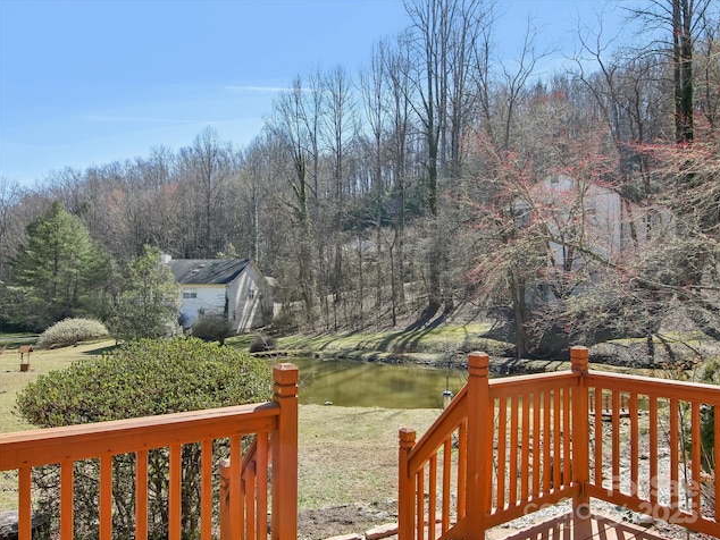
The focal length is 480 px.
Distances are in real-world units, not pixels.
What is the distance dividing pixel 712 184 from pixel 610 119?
1400cm

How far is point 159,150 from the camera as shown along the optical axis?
42791 millimetres

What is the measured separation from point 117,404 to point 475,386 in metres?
2.43

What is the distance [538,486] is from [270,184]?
107 feet

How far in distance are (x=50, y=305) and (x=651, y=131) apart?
1158 inches

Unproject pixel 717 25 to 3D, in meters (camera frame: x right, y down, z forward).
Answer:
(6.31, -4.33, 8.46)

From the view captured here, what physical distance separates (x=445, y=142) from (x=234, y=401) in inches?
905

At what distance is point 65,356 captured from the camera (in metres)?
18.5

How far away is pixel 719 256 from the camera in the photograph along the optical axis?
678 centimetres

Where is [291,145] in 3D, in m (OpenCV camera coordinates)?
(-4.15, -7.51, 28.96)

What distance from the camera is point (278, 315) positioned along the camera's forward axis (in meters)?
25.4

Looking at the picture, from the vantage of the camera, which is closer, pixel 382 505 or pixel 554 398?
pixel 554 398

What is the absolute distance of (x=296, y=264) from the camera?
25.1 meters

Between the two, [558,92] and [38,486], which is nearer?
[38,486]

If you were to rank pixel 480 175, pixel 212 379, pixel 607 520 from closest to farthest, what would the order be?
pixel 607 520
pixel 212 379
pixel 480 175

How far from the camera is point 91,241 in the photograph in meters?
29.7

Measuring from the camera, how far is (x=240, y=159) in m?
39.6

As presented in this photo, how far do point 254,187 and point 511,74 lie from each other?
2113cm

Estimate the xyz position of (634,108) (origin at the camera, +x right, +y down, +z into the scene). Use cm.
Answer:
(895, -528, 1563)

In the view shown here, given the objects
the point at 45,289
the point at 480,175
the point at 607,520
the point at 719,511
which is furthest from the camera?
the point at 45,289

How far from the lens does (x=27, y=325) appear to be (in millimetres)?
27342

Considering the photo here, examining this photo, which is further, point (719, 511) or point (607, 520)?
point (607, 520)

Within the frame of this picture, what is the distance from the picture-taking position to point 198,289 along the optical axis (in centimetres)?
2771
